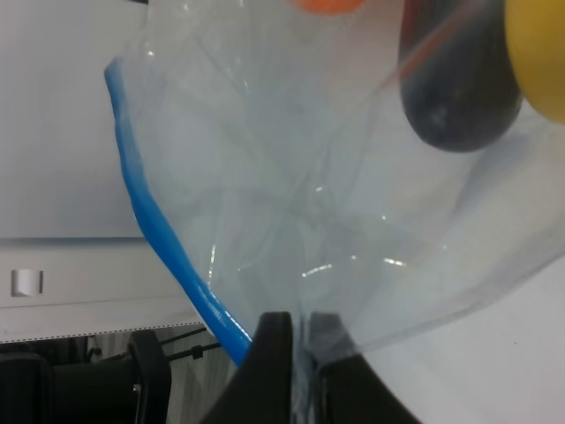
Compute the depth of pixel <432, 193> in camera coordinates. 27.2 centimetres
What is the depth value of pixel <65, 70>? 82.0 centimetres
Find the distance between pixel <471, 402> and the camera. 26.3 centimetres
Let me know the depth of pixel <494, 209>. 24.7 centimetres
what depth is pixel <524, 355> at 10.0 centimetres
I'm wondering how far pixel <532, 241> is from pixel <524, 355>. 15.2 centimetres
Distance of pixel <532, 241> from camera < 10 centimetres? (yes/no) no
